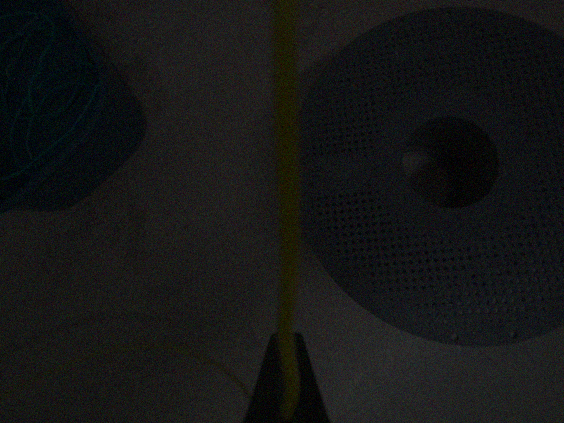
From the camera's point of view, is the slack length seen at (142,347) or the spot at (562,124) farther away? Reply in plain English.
For the spot at (562,124) versus the slack length seen at (142,347), the deeper object is the slack length seen at (142,347).

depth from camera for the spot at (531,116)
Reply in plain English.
The spot at (531,116) sits 5.9 inches from the camera.

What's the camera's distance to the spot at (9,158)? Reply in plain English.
Measured from the camera, the spot at (9,158) is 10.9 inches away.

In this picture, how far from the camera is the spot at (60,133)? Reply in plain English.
The camera sees the spot at (60,133) at a depth of 11.2 inches.

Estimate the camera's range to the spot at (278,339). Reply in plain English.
In camera coordinates, the spot at (278,339) has a depth of 3.6 inches.

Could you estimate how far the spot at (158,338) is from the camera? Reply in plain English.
From the look of it, the spot at (158,338) is 9.5 inches from the camera.

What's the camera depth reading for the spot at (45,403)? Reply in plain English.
In camera coordinates, the spot at (45,403) has a depth of 10.0 inches.

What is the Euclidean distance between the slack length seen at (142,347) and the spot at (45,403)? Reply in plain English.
The segment joining the slack length seen at (142,347) and the spot at (45,403) has a length of 4.2 inches.

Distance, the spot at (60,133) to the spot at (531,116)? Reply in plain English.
The 3D distance between the spot at (60,133) and the spot at (531,116) comes to 16.3 inches.

